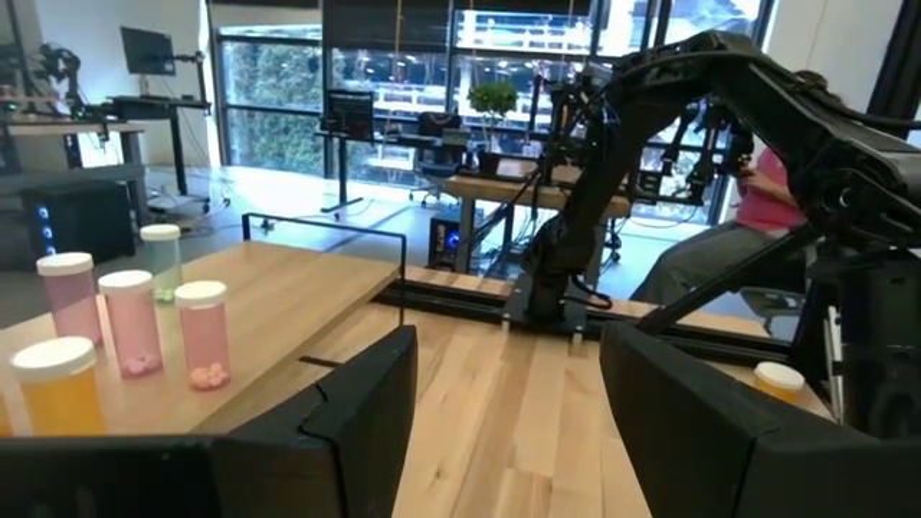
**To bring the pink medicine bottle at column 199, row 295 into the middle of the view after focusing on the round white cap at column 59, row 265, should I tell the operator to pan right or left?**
Right

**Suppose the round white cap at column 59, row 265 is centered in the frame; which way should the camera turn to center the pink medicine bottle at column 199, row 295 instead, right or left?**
Right

